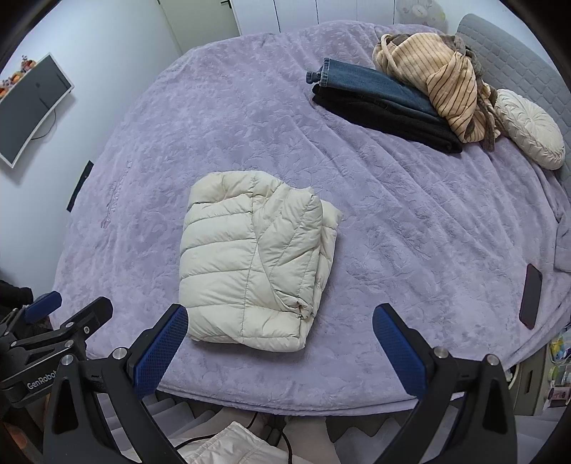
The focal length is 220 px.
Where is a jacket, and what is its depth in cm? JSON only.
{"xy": [258, 240], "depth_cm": 30.2}
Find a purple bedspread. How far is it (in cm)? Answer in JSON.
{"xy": [439, 237], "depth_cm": 36.3}
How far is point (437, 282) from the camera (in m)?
0.324
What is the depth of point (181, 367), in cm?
31.0
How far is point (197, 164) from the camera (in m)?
0.480
